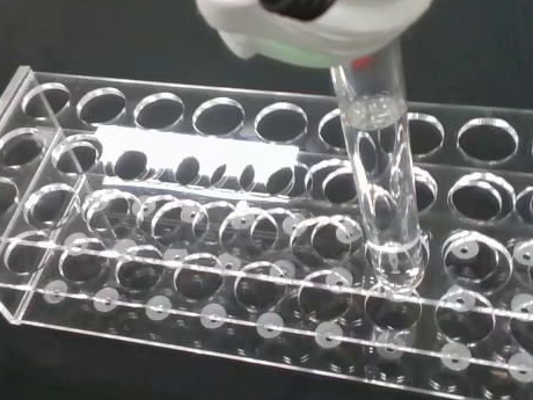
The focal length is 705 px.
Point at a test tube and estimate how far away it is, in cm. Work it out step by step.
Location: (383, 180)
Opposite edges: (352, 172), (412, 165)
Size in pixels = √((412 - 352)² + (172 - 165)²) = 60 px
True size ≈ 1.7 cm
Distance = focal length × true size / size in pixels = 705 × 1.7 / 60 = 20.0 cm
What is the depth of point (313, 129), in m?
0.254
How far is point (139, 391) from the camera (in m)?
0.274
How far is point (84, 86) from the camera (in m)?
0.280
